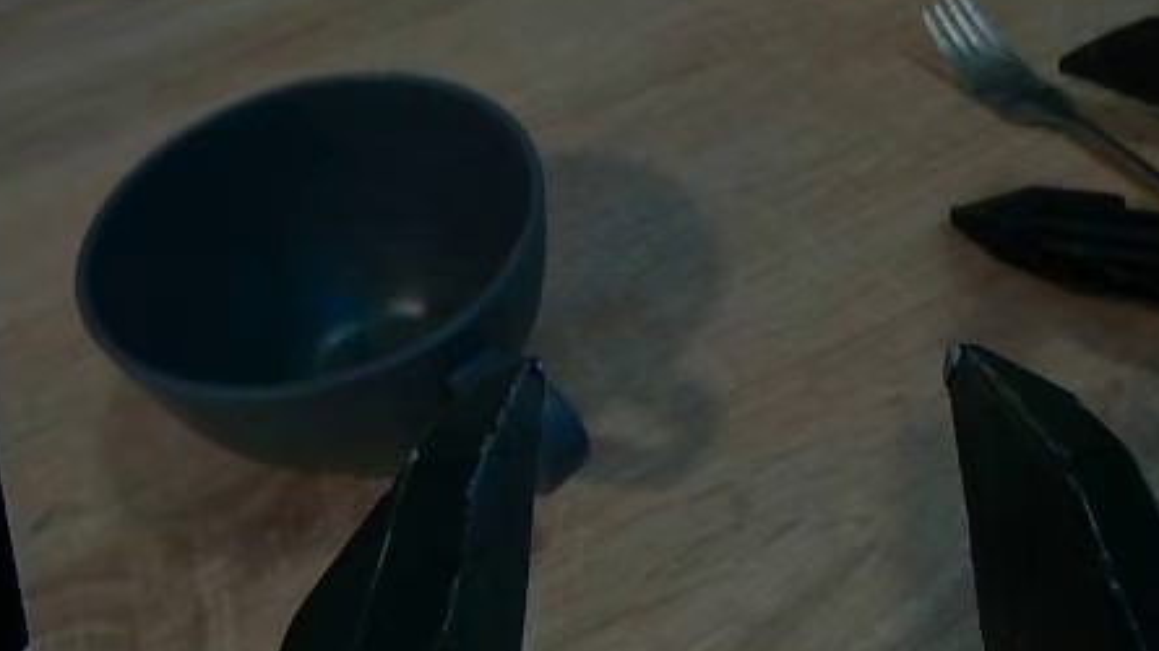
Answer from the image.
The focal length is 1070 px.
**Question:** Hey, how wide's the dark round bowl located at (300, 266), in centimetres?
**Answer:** 9.5 centimetres.

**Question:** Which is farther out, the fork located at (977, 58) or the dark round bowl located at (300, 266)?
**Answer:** The fork.

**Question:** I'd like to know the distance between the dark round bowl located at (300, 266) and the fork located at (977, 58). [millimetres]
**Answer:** 219 millimetres.

